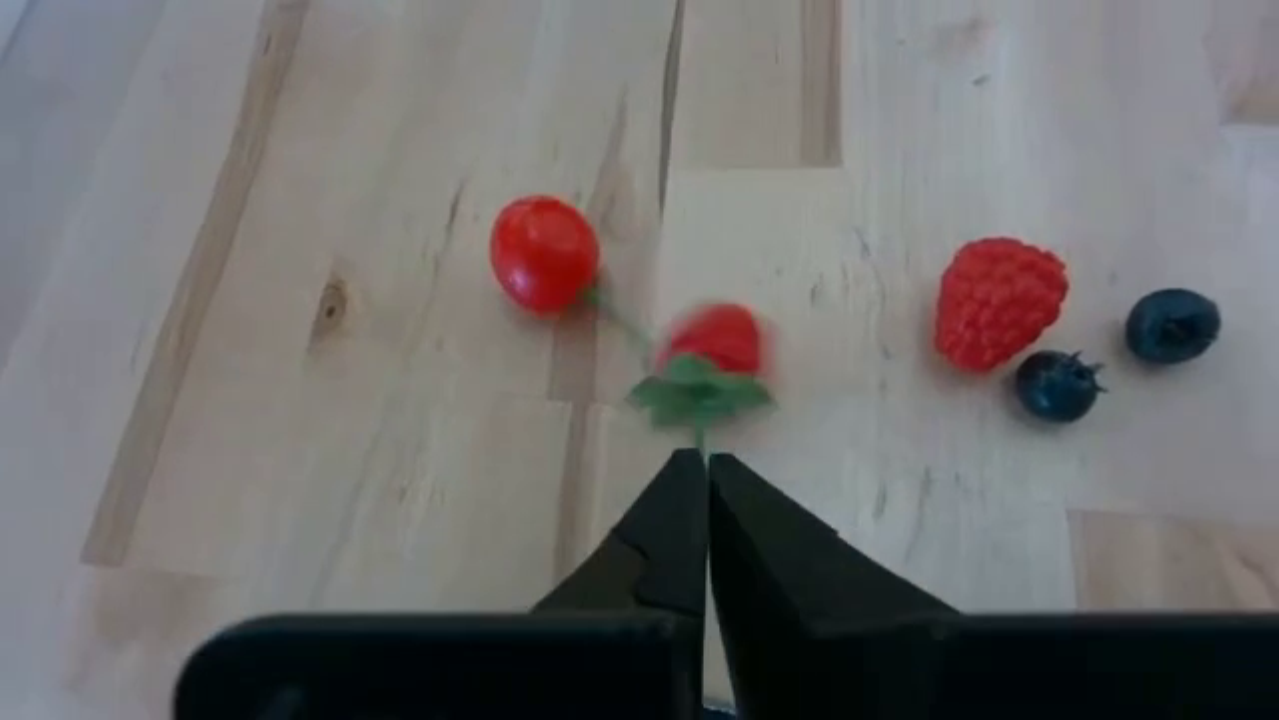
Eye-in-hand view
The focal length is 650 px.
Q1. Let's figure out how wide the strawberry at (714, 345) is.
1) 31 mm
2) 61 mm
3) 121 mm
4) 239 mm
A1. 1

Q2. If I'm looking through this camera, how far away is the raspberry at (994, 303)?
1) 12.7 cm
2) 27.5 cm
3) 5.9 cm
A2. 1

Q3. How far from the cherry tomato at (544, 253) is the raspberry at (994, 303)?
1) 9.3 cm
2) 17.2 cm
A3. 1

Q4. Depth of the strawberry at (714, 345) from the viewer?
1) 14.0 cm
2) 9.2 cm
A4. 1

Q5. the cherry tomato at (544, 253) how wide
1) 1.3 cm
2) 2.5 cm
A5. 2

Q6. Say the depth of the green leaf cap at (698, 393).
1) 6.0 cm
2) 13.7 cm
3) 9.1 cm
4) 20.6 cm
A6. 2

